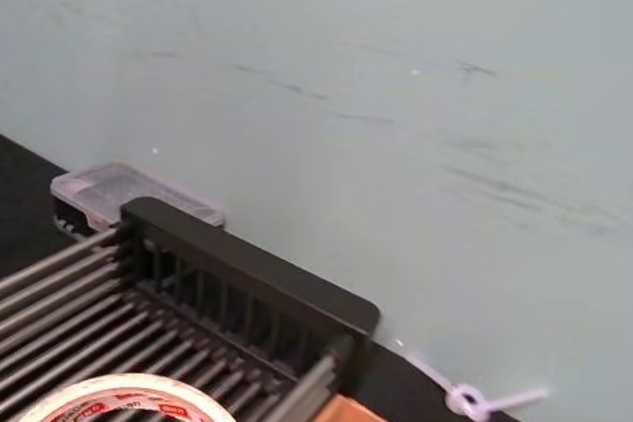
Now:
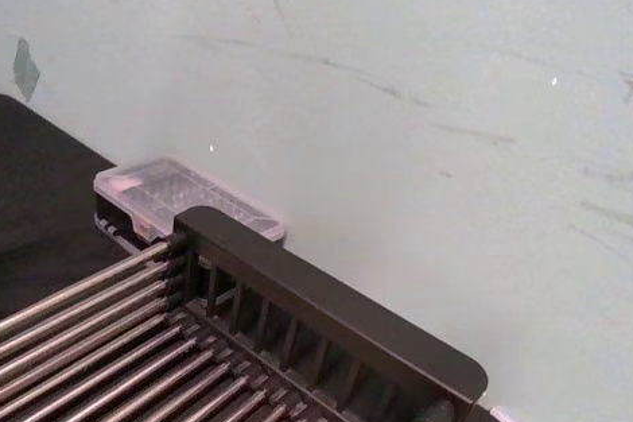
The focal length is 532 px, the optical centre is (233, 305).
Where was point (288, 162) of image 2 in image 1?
[220, 156]
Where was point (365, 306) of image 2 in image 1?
[282, 266]
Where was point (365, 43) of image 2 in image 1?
[270, 50]
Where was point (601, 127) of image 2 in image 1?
[452, 105]
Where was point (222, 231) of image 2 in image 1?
[162, 215]
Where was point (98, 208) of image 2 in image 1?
[57, 210]
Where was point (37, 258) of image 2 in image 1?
[2, 256]
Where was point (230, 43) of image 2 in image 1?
[162, 57]
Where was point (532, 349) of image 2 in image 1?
[430, 297]
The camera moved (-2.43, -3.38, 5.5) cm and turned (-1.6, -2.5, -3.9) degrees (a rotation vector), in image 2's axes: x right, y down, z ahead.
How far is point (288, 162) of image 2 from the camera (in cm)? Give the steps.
Same point in image 1: (220, 156)
Lens distortion: small
Corrected for the turn = (220, 156) rotated by (1.6, 2.5, 3.9) degrees = (254, 140)
Parallax in x = 254 - 288 = -34 px
Pixels from centre = 254 - 233 = 21 px
Depth = (focal length * move right - pixels from centre * move ahead) / parallax = (532 * (-2.43) - 21 * 5.5) / (-34) = (-1292.76 - 115.5) / (-34) = -1408.26 / (-34) = 41.4 cm
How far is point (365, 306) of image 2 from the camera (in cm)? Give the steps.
Same point in image 1: (282, 266)
Lens distortion: small
Corrected for the turn = (282, 266) rotated by (1.6, 2.5, 3.9) degrees = (309, 255)
Parallax in x = 309 - 365 = -56 px
Pixels from centre = 309 - 233 = 76 px
Depth = (focal length * move right - pixels from centre * move ahead) / parallax = (532 * (-2.43) - 76 * 5.5) / (-56) = (-1292.76 - 418) / (-56) = -1710.76 / (-56) = 30.5 cm
